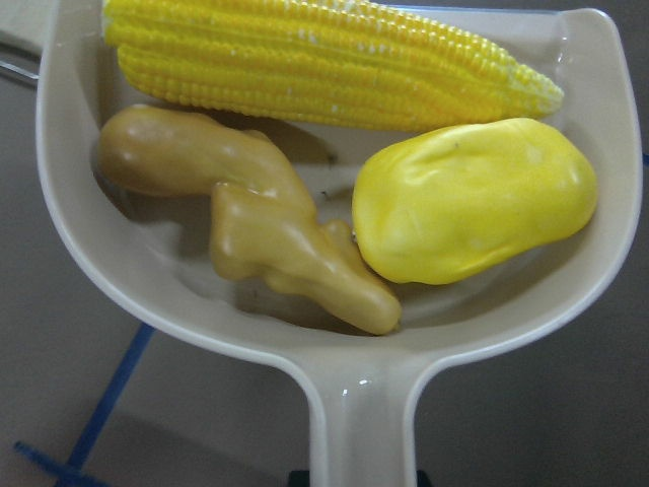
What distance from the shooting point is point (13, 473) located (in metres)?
0.289

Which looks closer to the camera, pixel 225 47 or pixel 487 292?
pixel 225 47

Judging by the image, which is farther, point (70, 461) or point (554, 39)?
point (70, 461)

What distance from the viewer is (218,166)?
175 mm

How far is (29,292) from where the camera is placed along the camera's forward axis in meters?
0.316

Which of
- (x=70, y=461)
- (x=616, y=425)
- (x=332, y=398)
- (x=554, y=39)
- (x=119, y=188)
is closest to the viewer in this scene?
(x=332, y=398)

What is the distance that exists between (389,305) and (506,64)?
0.339 feet

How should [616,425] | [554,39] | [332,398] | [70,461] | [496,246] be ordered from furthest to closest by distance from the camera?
[616,425], [70,461], [554,39], [496,246], [332,398]

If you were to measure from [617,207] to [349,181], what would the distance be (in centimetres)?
10.9

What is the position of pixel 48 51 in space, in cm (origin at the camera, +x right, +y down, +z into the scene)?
(-10.3, -7.2, 17.4)

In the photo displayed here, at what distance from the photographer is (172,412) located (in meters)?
0.306

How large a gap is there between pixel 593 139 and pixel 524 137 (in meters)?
0.061

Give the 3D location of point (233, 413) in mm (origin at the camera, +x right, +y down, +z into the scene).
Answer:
(-60, 110, 310)

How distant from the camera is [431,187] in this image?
16.0 centimetres

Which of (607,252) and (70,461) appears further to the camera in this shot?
(70,461)

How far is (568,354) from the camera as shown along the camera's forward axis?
1.124ft

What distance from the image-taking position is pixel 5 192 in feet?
1.086

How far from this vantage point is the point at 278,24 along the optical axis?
0.540 feet

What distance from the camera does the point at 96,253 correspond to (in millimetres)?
162

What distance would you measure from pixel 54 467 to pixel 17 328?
0.092m

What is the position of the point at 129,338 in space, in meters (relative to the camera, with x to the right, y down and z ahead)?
(-0.131, 0.061, 0.315)

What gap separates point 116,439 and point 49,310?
9.6cm
